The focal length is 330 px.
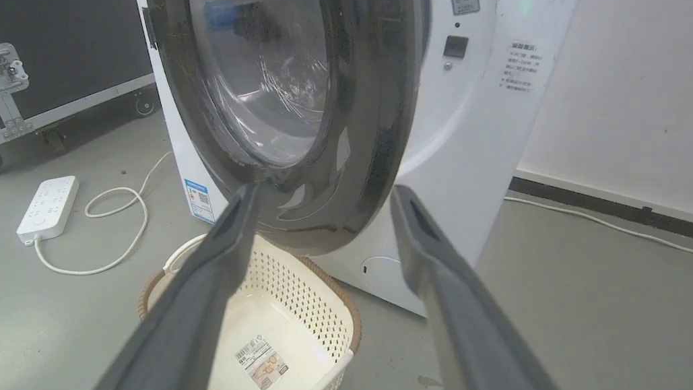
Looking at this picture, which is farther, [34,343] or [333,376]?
[34,343]

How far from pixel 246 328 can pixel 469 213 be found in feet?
1.415

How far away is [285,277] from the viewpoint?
1.943 ft

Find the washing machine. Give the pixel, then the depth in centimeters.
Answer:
[479, 139], 39.5 centimeters

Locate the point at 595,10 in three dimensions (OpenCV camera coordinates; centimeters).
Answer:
(52.8, -39.2, 70.3)

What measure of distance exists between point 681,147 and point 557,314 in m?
0.494

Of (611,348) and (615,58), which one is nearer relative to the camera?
(611,348)

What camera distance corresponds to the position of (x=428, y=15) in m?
0.357

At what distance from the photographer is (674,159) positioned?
0.788m

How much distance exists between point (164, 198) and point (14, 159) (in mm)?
662

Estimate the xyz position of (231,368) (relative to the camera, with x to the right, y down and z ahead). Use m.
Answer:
(-0.189, 0.285, 0.535)

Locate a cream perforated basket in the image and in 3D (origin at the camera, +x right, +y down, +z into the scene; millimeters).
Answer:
[317, 307], at (-50, 186, 555)

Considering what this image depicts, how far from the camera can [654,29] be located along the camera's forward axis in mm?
682

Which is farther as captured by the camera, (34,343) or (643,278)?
(643,278)

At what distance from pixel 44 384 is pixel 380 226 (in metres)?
0.605

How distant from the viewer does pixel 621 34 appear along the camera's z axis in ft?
2.318

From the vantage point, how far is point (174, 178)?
948 mm

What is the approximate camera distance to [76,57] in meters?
0.922

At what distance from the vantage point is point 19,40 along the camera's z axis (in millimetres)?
768
